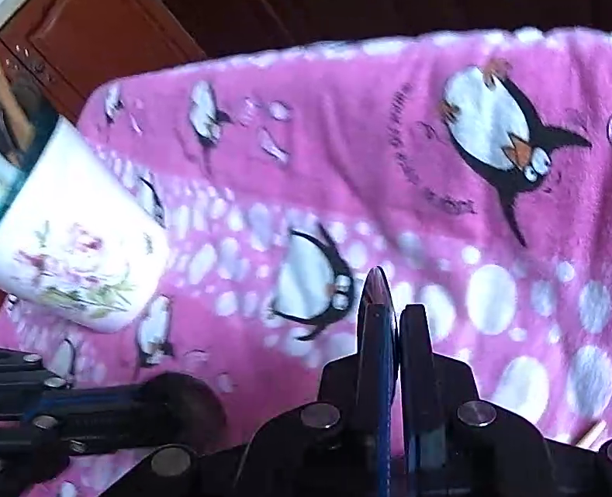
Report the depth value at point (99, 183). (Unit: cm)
27.1
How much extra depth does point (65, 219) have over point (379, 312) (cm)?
13.2
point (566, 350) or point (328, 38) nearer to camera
point (566, 350)
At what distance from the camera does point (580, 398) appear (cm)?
12.7
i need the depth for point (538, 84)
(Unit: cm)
13.7
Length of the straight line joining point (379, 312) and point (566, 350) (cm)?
7.1
